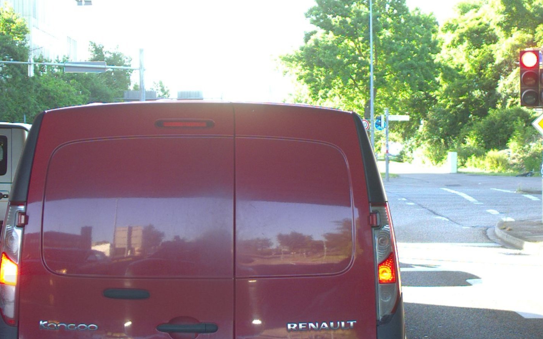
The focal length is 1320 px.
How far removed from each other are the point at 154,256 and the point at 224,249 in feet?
0.89

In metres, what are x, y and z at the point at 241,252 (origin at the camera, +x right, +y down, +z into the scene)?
(-0.11, 0.32, 5.05)

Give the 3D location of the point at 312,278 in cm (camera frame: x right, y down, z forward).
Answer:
(16, 42, 511)

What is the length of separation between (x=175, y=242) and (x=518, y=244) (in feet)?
61.2

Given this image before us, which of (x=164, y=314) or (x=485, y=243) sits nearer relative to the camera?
(x=164, y=314)

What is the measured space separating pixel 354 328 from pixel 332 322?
0.10 m

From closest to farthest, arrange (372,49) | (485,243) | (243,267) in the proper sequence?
(243,267)
(485,243)
(372,49)

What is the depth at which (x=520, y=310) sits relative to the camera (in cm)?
1336

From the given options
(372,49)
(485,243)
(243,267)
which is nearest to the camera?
(243,267)

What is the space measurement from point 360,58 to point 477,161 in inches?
381

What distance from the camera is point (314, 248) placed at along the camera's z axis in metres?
5.11

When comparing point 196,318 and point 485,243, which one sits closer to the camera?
point 196,318

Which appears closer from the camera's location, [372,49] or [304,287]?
[304,287]

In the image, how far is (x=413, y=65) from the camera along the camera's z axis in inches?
2752

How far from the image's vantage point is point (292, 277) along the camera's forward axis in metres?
5.11

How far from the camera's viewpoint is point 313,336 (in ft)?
16.7

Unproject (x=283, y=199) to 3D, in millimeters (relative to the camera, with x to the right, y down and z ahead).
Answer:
(49, 116, 5123)

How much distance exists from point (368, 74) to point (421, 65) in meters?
4.41

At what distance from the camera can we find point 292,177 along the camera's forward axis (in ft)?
16.9

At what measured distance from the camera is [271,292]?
5076mm

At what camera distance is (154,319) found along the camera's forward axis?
504 centimetres

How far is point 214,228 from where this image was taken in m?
5.05

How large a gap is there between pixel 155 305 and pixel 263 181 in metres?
0.63
